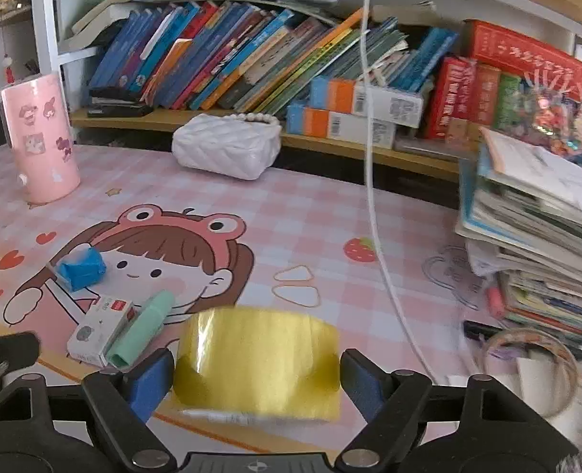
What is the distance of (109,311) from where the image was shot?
0.758 ft

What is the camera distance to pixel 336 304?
0.28 metres

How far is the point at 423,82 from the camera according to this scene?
44.3 cm

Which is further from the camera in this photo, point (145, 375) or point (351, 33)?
point (351, 33)

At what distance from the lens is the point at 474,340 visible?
24.9 cm

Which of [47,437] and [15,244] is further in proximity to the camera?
[15,244]

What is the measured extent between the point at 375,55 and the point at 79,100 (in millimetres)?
537

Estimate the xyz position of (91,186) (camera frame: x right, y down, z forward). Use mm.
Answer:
(-260, -72, 416)

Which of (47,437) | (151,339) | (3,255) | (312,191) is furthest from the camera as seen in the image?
(312,191)

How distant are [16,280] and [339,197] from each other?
0.36 meters

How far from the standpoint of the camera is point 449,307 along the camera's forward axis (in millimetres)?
284

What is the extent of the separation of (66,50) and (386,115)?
55.5 centimetres

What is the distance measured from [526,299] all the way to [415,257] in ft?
0.39

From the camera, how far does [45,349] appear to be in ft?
0.69

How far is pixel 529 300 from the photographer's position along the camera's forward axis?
257mm

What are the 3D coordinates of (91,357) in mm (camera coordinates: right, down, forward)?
(-133, 79, 202)

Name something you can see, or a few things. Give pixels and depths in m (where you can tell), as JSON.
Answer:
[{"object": "white cable", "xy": [369, 175]}, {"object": "yellow tape roll", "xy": [258, 364], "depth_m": 0.114}, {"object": "pink desk mat", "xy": [316, 220], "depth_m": 0.375}]

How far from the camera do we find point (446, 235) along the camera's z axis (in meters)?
0.38
